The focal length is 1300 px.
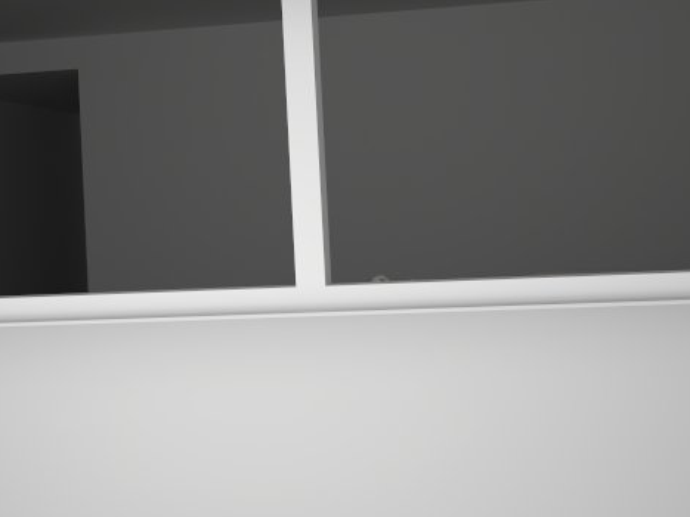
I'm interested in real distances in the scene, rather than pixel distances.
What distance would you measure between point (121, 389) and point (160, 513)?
0.39 m

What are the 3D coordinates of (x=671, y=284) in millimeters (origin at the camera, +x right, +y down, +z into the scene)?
(830, 64, 3391)

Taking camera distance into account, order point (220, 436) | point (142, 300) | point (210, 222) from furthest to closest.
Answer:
point (210, 222)
point (220, 436)
point (142, 300)

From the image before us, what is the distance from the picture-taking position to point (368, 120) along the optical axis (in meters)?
9.17

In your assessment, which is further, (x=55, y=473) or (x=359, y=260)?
(x=359, y=260)

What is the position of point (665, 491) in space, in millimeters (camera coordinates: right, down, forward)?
(888, 644, 3729)

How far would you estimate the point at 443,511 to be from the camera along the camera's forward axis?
12.5 ft

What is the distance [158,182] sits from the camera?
940cm

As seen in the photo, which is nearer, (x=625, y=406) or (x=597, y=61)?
(x=625, y=406)

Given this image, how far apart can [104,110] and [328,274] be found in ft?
20.4

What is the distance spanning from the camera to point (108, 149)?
9442 mm

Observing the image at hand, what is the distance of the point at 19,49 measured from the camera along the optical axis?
9.50 m

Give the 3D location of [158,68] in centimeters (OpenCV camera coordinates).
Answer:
(-136, -138, 936)

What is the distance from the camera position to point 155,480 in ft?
12.9

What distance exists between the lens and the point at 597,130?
8967 mm

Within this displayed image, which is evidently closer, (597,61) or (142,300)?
(142,300)

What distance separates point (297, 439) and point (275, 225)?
18.1 feet

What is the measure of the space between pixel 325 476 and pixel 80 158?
10.3m

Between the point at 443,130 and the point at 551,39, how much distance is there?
0.96 m

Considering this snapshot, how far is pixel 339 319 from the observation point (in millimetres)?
3832

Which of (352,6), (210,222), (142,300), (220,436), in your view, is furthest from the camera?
(210,222)

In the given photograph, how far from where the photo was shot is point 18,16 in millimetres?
8366

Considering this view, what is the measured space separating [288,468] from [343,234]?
5.43 metres
